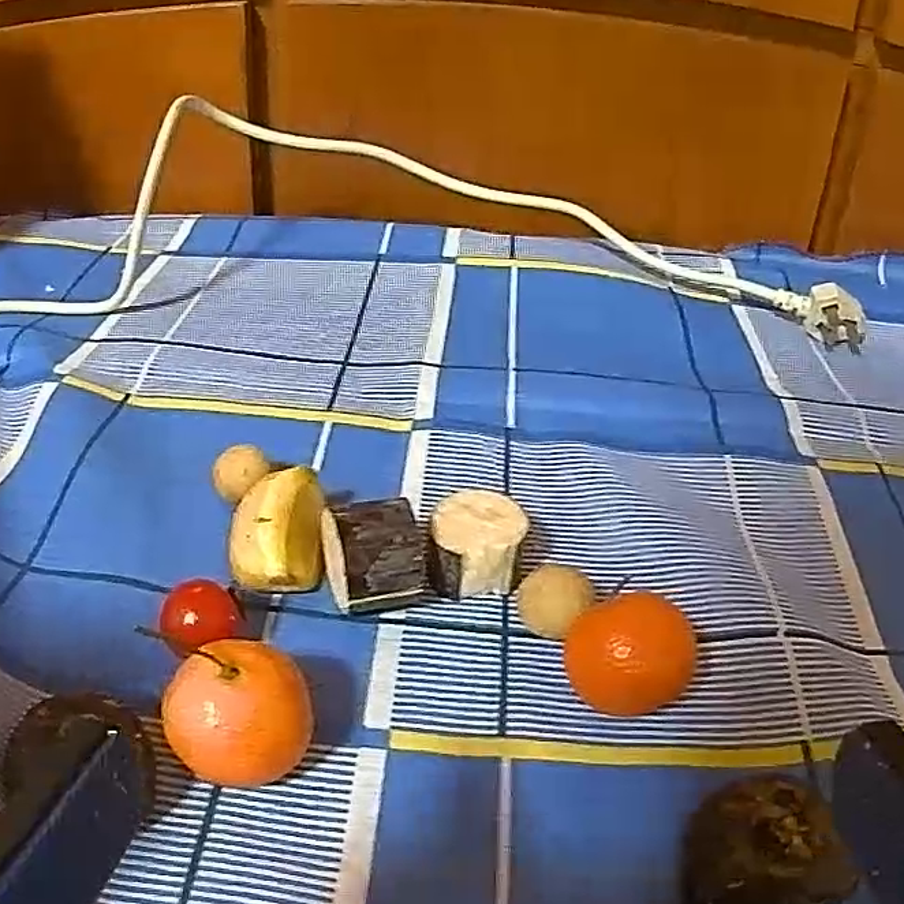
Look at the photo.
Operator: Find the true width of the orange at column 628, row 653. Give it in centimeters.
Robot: 3.8
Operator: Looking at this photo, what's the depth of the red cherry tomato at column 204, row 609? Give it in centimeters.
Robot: 23.8
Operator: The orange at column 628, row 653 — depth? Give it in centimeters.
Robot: 23.0
